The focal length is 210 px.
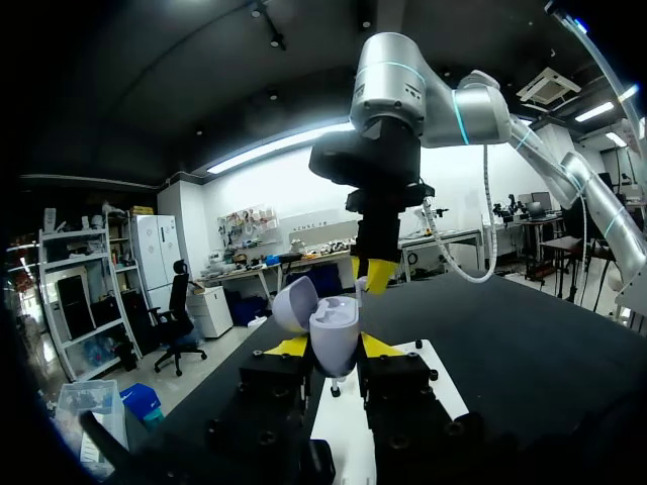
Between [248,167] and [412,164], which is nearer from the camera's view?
[412,164]

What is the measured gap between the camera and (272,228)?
3210mm

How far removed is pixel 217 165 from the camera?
2.779 m

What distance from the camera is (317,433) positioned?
6.25 inches

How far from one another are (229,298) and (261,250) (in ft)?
3.014

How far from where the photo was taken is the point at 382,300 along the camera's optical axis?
56.5 centimetres

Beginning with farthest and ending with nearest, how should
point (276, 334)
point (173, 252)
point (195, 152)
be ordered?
point (195, 152) > point (173, 252) > point (276, 334)

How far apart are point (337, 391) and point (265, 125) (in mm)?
3484

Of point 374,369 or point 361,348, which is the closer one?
point 374,369

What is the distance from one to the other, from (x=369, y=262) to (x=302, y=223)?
3024mm

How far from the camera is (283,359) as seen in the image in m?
0.083

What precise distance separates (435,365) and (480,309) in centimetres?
20.1

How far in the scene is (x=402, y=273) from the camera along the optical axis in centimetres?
261.5

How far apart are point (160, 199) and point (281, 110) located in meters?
2.730

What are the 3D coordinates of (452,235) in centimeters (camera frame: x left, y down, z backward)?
(-125.7, -20.1, -211.1)

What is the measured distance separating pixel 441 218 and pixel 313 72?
2.805 meters

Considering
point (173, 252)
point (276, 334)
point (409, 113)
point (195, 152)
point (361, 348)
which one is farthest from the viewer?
point (195, 152)

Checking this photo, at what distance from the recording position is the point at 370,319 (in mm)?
456

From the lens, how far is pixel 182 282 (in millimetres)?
1804

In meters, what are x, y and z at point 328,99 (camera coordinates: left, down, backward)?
(0.153, -2.319, -2.585)

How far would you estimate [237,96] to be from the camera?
218.3 cm

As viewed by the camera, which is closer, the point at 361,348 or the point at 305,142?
the point at 361,348

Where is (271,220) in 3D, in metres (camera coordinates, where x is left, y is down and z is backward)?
(1.040, -0.520, -3.184)
